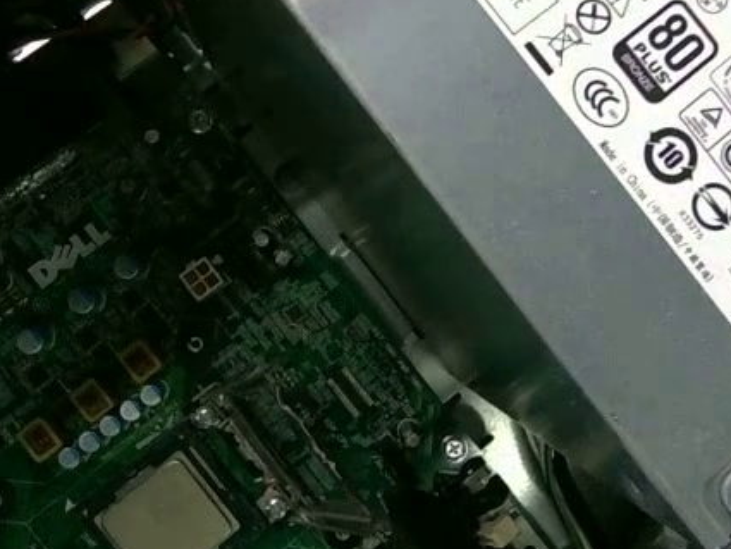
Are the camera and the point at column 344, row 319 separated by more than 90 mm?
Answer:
yes
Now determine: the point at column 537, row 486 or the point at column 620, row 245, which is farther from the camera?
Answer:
point at column 537, row 486
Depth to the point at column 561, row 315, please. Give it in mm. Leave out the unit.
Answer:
80
